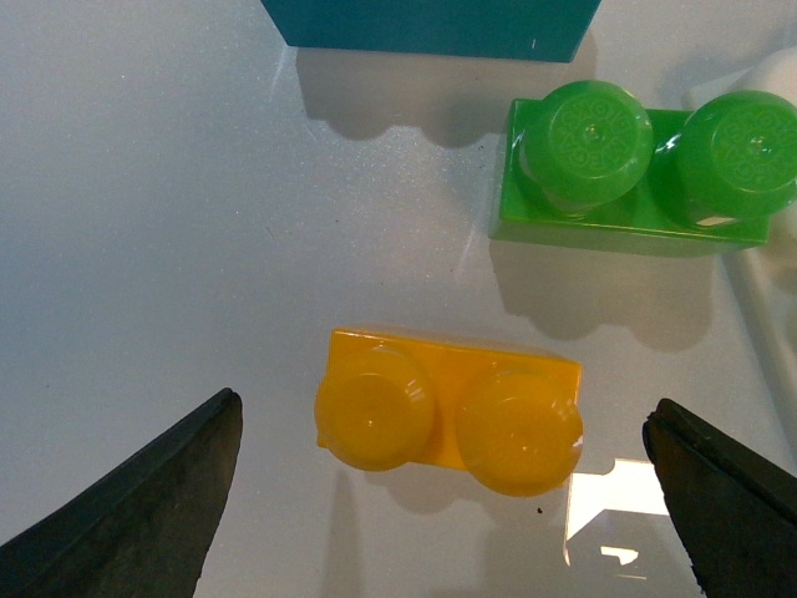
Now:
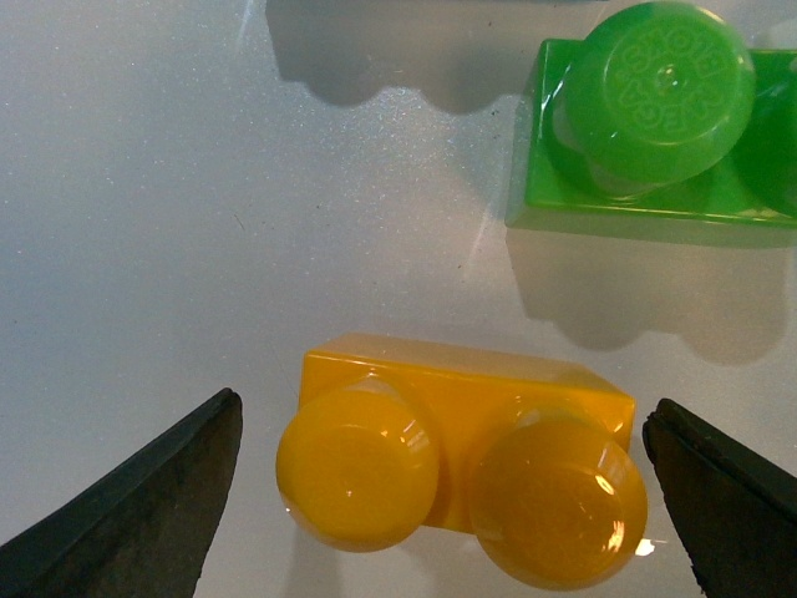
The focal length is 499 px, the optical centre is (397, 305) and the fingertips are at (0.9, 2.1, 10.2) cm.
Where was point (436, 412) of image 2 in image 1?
[432, 375]
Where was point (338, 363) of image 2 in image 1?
[357, 337]
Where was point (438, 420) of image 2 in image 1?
[434, 381]
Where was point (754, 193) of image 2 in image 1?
[666, 214]
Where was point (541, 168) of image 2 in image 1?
[511, 192]
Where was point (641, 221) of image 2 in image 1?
[588, 233]
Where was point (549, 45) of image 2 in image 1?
[517, 103]
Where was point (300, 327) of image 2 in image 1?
[320, 319]
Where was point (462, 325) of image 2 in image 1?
[454, 319]
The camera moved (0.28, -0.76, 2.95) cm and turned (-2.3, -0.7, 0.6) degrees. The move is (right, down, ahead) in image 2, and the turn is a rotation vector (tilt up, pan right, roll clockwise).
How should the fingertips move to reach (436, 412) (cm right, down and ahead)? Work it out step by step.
Match in image 1: (432, 375)
Lens distortion: small
Corrected for the turn = (432, 375) rotated by (2.3, 0.7, -0.6) degrees = (439, 354)
Shift in y = 354 - 412 = -58 px
Pixels from centre = 354 - 305 = 49 px
Depth = (focal length × move down - pixels from centre × move ahead) / shift = (499 × (-0.76) - 49 × 2.95) / (-58) = (-379.24 - 144.55) / (-58) = -523.79 / (-58) = 9.0 cm
Right of the camera = (x - centre x) × depth / focal length = (436 - 397) × 9.0 / 499 = 0.7 cm
Down from the camera = (y - centre y) × depth / focal length = (412 - 305) × 9.0 / 499 = 1.9 cm
From the fingertips = (right, down, depth) - fingertips = (0.7, 1.9, 9.0) - (0.9, 2.1, 10.2) = (-0.2, -0.2, -1.2) cm
Between the fingers? yes
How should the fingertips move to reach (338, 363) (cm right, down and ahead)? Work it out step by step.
Match in image 1: (357, 337)
Lens distortion: small
Corrected for the turn = (357, 337) rotated by (2.3, 0.7, -0.6) degrees = (363, 317)
Shift in y = 317 - 363 = -46 px
Pixels from centre = 317 - 305 = 12 px
Depth = (focal length × move down - pixels from centre × move ahead) / shift = (499 × (-0.76) - 12 × 2.95) / (-46) = (-379.24 - 35.4) / (-46) = -414.64 / (-46) = 9.0 cm
Right of the camera = (x - centre x) × depth / focal length = (338 - 397) × 9.0 / 499 = -1.1 cm
Down from the camera = (y - centre y) × depth / focal length = (363 - 305) × 9.0 / 499 = 1.0 cm
From the fingertips = (right, down, depth) - fingertips = (-1.1, 1.0, 9.0) - (0.9, 2.1, 10.2) = (-2.0, -1.1, -1.2) cm
Between the fingers? maybe
